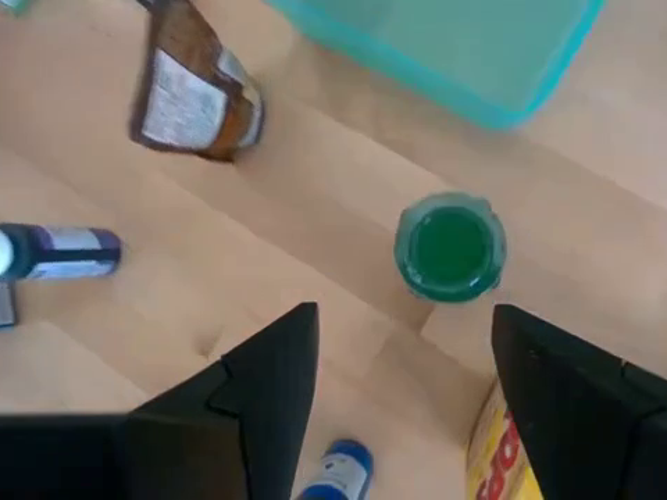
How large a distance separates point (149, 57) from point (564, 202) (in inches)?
9.36

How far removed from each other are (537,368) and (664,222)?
0.766ft

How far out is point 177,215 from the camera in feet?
1.084

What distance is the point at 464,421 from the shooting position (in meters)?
0.279

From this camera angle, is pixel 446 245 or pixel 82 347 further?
pixel 82 347

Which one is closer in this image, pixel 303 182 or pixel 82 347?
pixel 303 182

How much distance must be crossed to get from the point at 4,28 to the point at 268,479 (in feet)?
1.438

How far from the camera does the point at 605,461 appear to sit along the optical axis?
0.062m

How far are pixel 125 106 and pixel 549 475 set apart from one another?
14.03 inches

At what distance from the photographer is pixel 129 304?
34.0 centimetres

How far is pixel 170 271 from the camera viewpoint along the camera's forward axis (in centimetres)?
33.2

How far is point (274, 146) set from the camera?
0.312m

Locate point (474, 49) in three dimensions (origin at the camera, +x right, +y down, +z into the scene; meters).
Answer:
(0.089, -0.127, 0.277)

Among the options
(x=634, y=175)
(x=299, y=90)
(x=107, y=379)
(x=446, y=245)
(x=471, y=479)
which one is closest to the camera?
(x=446, y=245)

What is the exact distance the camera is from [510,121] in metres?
0.271

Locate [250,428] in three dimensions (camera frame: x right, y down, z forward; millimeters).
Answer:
(-11, 25, 64)

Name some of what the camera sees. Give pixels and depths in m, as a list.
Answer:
- green-lidded jar [449, 250]: 0.176 m

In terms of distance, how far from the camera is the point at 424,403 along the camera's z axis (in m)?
0.285
